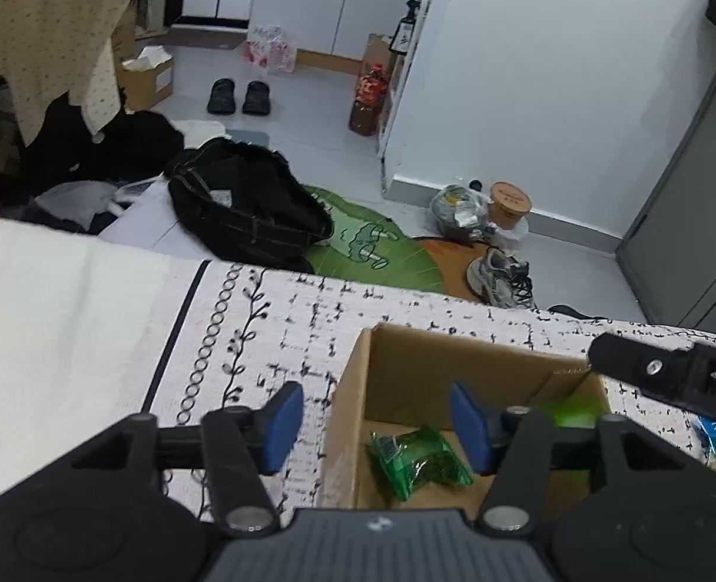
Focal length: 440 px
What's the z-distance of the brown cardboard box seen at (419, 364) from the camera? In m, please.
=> The camera is 0.261 m from the brown cardboard box seen at (419, 364).
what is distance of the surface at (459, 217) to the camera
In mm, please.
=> Maybe 1195 mm.
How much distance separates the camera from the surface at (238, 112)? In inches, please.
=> It's 63.2 in away.
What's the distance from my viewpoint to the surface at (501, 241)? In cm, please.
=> About 125.2 cm.
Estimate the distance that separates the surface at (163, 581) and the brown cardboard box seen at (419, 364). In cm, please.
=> It comes to 22.6 cm.
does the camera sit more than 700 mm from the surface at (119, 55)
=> yes
